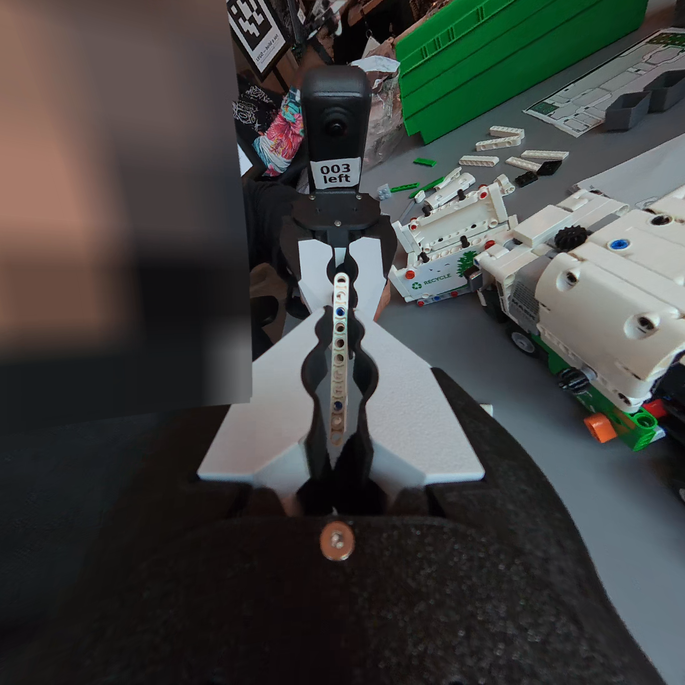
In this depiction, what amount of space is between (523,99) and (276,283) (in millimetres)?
1630

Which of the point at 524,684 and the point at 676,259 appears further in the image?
the point at 676,259

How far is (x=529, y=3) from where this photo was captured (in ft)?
1.08

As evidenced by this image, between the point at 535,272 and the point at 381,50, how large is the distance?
611mm

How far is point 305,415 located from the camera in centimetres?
7.8

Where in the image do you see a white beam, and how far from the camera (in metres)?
(339, 355), 0.141 metres

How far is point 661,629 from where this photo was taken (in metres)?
0.12

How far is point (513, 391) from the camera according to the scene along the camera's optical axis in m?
0.20

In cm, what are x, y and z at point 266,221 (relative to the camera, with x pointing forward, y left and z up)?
(44.4, 11.7, 18.8)

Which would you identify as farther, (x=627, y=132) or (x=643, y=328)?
(x=627, y=132)

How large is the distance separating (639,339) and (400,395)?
0.09 meters

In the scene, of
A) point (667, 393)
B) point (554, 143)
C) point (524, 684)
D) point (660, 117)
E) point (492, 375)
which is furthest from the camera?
point (554, 143)

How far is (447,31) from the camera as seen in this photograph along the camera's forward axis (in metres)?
0.49

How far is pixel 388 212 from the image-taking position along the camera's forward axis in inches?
16.26

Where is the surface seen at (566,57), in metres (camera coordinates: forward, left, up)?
(0.372, -0.290, 0.369)

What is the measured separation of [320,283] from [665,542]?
220 mm

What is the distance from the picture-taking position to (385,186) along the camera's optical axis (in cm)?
42.5

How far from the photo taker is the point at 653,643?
12.0cm
